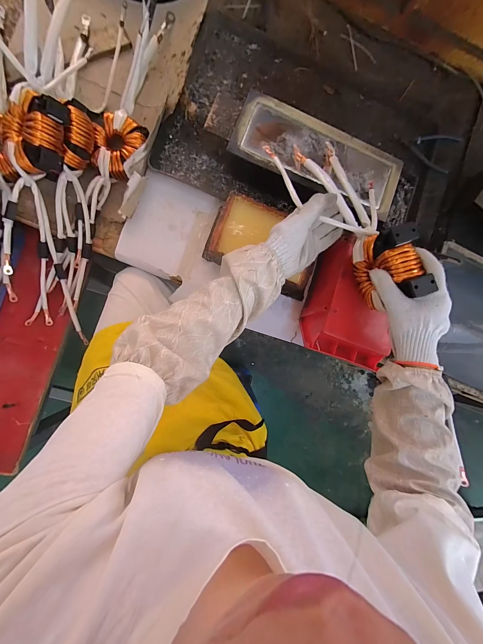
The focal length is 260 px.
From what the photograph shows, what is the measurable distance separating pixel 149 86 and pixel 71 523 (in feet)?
2.550

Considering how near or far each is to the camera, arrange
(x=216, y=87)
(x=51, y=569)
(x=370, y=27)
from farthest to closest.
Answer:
(x=370, y=27) → (x=216, y=87) → (x=51, y=569)

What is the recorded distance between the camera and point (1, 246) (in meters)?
0.474

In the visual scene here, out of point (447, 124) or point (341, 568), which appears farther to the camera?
point (447, 124)

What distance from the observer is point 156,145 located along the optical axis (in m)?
0.555

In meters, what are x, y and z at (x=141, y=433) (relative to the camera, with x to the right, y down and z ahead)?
(-0.094, 0.105, 0.248)

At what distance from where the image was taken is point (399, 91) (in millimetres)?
672

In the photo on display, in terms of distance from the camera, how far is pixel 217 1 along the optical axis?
621mm

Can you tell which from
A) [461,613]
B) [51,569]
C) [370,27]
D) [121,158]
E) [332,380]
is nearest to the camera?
[51,569]

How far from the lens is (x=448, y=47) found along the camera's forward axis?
0.708 meters

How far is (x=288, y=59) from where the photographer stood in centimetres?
62.5

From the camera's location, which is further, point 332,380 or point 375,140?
point 332,380

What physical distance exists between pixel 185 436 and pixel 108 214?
0.474 meters

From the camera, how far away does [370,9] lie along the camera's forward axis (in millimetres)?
668

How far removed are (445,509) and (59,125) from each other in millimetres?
782

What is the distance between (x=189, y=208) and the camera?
557 millimetres

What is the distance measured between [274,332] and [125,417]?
37.8 cm

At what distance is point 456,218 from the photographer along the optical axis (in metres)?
0.658

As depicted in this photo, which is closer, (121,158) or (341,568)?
(341,568)

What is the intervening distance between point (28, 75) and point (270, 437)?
1.440 m

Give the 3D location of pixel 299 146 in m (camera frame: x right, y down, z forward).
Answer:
(0.113, -0.346, 0.517)

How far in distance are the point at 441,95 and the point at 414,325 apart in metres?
0.778

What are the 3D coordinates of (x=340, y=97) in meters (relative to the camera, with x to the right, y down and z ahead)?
(0.235, -0.536, 0.628)
